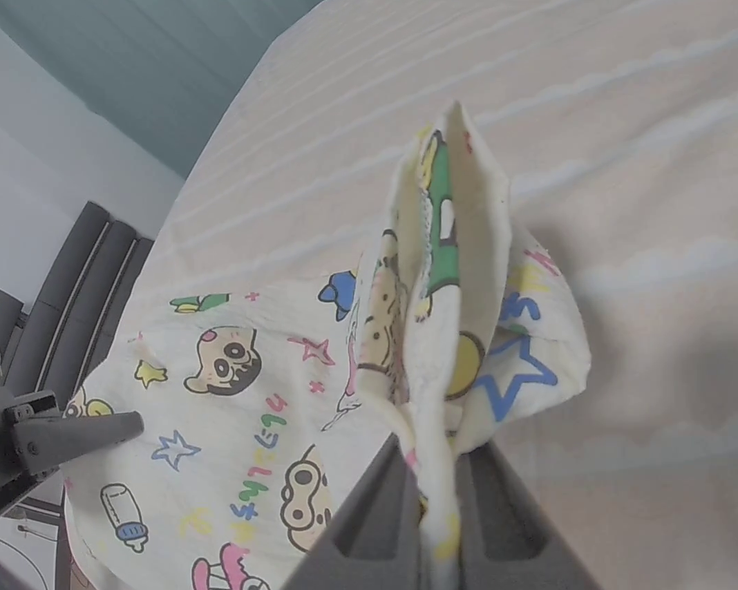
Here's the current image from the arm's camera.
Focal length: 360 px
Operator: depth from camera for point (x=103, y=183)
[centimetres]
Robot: 175.5
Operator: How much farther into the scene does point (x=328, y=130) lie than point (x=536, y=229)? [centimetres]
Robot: 21.9
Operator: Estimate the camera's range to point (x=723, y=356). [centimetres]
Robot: 9.7
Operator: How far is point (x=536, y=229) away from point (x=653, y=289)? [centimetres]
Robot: 6.9
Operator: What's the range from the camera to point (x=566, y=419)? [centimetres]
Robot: 12.7
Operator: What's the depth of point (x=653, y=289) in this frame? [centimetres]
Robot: 12.4
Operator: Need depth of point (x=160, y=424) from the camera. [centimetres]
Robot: 16.3
